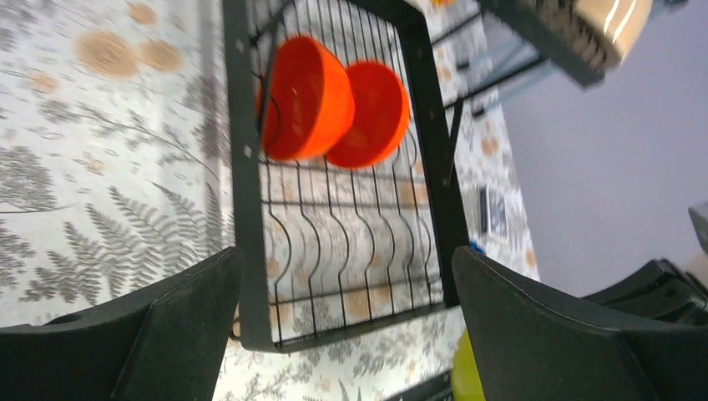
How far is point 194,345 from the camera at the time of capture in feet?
0.333

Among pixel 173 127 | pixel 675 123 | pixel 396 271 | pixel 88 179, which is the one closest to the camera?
pixel 88 179

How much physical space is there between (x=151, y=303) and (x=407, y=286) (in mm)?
397

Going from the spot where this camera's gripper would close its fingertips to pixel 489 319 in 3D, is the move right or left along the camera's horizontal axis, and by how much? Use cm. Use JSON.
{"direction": "right", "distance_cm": 4.4}

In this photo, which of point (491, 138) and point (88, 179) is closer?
point (88, 179)

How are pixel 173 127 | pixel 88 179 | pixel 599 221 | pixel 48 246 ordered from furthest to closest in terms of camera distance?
pixel 599 221 > pixel 173 127 > pixel 88 179 > pixel 48 246

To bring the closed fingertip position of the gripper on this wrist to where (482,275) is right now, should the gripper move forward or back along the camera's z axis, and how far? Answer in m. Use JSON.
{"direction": "back", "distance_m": 0.033}

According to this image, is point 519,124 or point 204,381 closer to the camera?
point 204,381

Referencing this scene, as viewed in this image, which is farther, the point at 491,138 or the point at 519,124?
the point at 519,124

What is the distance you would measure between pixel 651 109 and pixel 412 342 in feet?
1.940

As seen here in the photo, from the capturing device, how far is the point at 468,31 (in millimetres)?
748

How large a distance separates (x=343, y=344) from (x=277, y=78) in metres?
0.274

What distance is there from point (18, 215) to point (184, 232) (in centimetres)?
10.2

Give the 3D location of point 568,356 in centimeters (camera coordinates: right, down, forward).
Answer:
(4.2, 3.0, 7.0)

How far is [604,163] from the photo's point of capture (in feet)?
2.219

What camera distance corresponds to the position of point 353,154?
35.9 centimetres

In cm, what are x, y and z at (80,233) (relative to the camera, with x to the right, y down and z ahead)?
(-19.2, 2.0, 24.7)

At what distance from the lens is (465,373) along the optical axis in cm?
25.5

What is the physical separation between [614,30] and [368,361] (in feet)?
1.227

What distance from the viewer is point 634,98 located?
2.105ft

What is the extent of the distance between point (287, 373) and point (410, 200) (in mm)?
271

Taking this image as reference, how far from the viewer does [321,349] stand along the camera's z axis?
353 mm

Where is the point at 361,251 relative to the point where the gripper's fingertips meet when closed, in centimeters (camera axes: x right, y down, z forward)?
(0.9, 3.5, 26.7)

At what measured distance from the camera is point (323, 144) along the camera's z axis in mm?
298

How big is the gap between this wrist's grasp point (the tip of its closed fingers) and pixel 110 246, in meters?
0.206

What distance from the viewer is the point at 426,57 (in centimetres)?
49.3

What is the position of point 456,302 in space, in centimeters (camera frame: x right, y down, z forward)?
(12.8, 12.4, 45.5)
